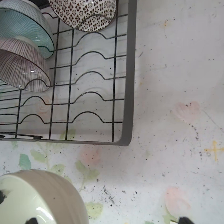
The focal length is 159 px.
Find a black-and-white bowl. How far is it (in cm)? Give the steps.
Location: (82, 7)
Edge pixels: (52, 8), (116, 8)
Apparent size = 116 − 52 = 64 px
Physical size ≈ 11.2 cm
Distance = focal length × physical size / apparent size = 159 × 11.2 / 64 = 27.8 cm
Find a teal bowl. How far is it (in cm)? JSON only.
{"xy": [18, 20], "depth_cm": 29.9}
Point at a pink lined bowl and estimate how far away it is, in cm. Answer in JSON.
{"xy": [13, 63], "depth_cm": 32.3}
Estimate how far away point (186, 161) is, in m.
0.24
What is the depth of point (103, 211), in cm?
27.6
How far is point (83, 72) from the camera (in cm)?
31.7
